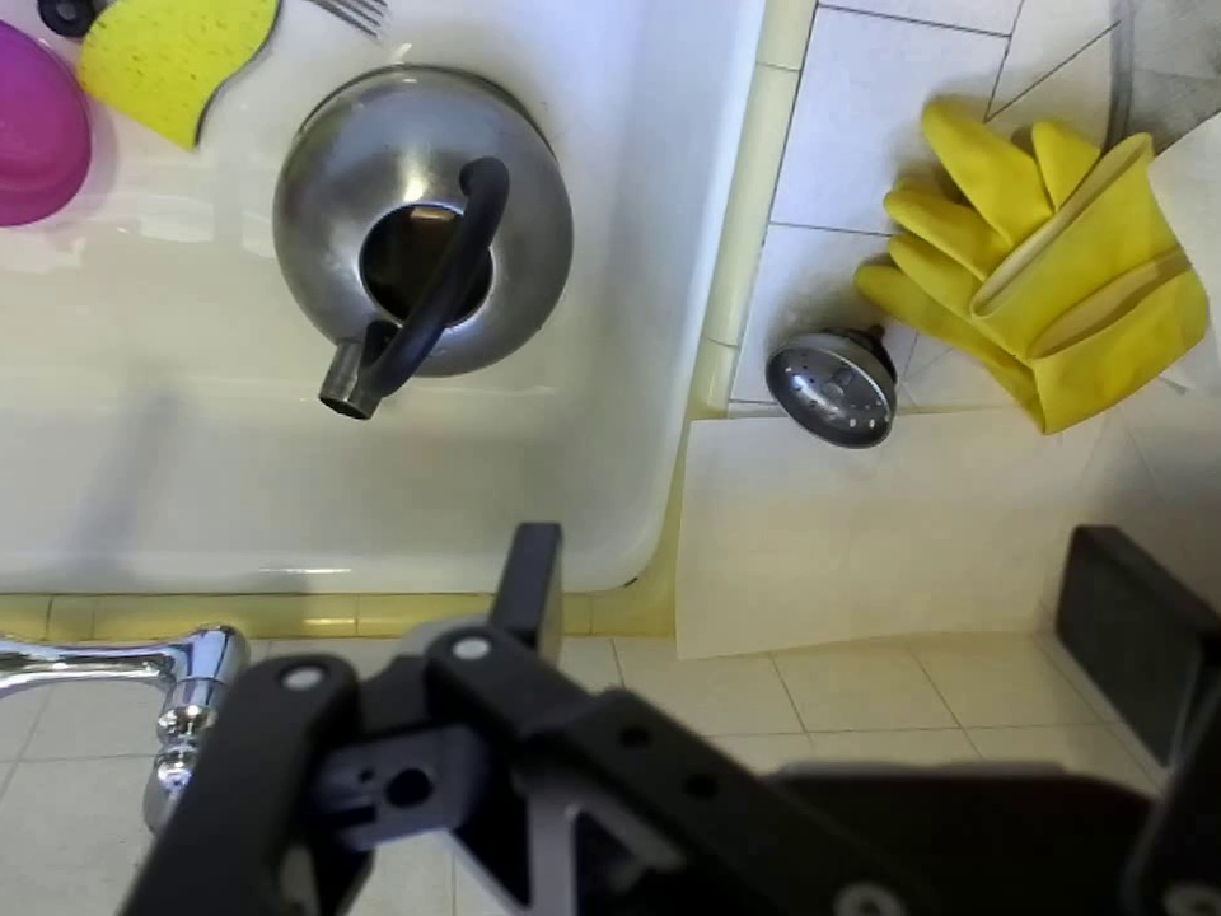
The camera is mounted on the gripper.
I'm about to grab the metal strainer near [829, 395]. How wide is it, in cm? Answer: roughly 7 centimeters
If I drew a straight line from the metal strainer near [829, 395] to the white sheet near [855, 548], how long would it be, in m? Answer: roughly 0.15 meters
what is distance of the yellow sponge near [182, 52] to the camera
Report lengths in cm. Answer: roughly 55 centimeters
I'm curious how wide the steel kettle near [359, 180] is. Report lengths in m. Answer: roughly 0.18 meters
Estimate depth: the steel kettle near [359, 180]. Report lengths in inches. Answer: roughly 21 inches
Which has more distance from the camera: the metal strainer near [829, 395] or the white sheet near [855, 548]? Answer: the white sheet
